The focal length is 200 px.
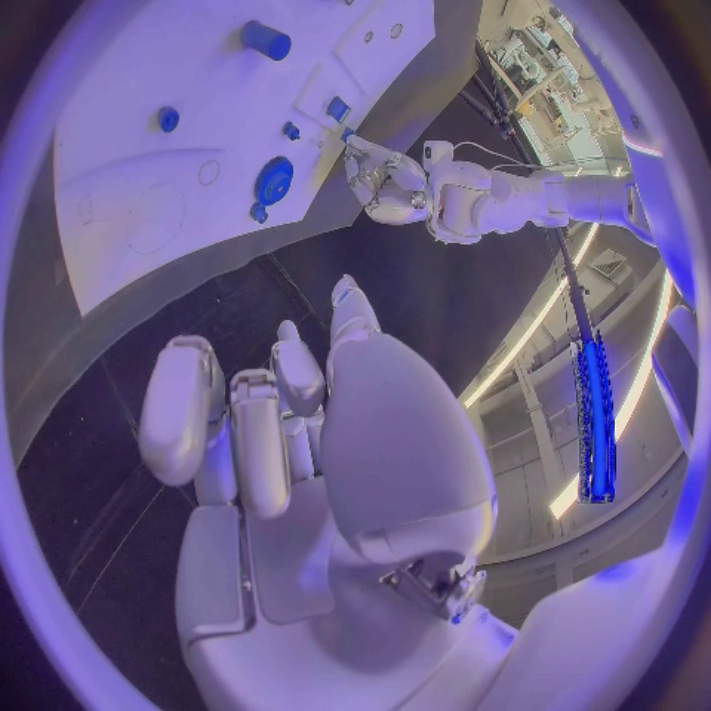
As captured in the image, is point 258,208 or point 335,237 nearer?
point 258,208

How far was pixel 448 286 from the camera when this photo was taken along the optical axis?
0.986 meters

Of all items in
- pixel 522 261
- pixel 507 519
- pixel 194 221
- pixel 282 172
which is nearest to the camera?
pixel 194 221

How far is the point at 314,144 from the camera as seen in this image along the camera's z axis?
22.7 centimetres

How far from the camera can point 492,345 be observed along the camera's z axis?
42.05 inches

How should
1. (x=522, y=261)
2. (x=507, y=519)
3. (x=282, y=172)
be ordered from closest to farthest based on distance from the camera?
(x=282, y=172)
(x=522, y=261)
(x=507, y=519)

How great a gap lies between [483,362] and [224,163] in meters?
1.377

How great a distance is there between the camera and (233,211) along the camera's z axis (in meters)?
0.203

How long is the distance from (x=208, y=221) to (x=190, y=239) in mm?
26

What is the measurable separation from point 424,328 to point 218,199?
107.2cm

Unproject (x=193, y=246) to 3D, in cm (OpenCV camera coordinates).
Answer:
(-18.6, -10.5, 18.2)

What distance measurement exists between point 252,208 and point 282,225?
12.0 centimetres

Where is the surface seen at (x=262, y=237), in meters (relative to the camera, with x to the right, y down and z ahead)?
(-0.154, -0.170, 0.316)

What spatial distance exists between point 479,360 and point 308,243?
1.148m

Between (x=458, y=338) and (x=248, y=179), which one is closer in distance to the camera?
(x=248, y=179)

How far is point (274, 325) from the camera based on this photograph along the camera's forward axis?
0.860 metres

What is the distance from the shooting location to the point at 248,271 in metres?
0.839

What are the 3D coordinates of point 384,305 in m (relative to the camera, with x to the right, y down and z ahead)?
(0.193, -0.215, 1.056)

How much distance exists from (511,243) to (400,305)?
747 millimetres

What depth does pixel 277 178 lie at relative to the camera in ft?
0.676

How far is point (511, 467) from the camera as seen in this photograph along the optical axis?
1.956 m

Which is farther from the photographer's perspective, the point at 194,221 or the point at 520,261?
the point at 520,261

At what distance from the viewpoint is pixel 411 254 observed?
94.8cm
